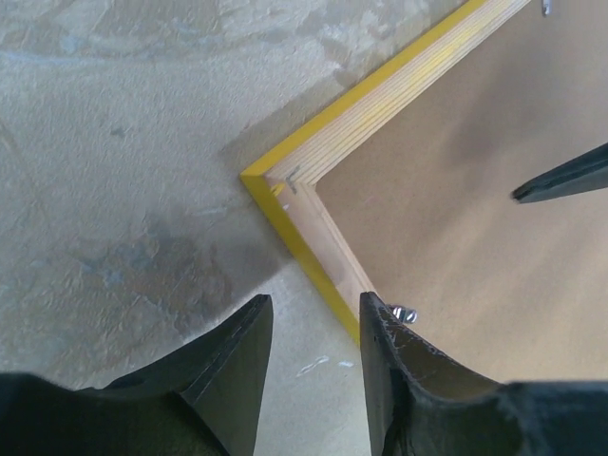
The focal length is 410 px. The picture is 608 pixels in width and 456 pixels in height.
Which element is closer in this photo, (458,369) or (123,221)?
(458,369)

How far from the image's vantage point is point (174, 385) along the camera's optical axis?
0.070 metres

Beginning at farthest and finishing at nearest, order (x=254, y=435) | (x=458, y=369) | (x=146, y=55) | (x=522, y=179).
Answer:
(x=522, y=179) > (x=146, y=55) > (x=254, y=435) > (x=458, y=369)

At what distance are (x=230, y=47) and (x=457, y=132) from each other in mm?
121

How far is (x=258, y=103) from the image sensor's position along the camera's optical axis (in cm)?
15.7

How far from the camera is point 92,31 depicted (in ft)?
0.419

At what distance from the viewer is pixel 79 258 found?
13.4 centimetres

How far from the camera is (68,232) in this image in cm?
13.1

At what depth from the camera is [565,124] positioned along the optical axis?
0.867 feet

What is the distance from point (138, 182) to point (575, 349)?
0.336 meters

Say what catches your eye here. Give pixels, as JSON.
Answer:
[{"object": "small silver fitting", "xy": [405, 312]}]

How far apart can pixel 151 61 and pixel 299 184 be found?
2.46 inches

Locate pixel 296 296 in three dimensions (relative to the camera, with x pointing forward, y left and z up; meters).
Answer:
(0.176, 0.003, -0.030)

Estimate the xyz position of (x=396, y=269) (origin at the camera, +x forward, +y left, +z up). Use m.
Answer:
(0.192, -0.045, -0.020)

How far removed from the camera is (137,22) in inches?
5.25

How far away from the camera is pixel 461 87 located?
0.205 metres

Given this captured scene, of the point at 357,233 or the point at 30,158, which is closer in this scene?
the point at 30,158

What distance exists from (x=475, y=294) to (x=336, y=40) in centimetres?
15.7
